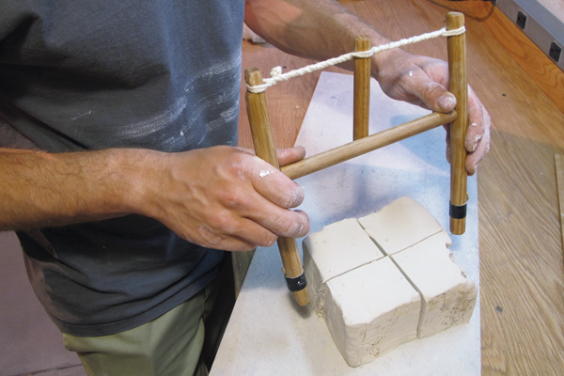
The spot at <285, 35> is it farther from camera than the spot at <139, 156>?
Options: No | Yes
Yes

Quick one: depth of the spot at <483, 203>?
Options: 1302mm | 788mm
788mm

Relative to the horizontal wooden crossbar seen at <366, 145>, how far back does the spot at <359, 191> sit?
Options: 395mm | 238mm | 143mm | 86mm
238mm

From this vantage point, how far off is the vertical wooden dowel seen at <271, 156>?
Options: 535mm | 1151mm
535mm

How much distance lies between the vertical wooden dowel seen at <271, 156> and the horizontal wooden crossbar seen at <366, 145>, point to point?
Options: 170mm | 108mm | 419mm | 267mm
108mm

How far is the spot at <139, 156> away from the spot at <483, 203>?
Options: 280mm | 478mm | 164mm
478mm

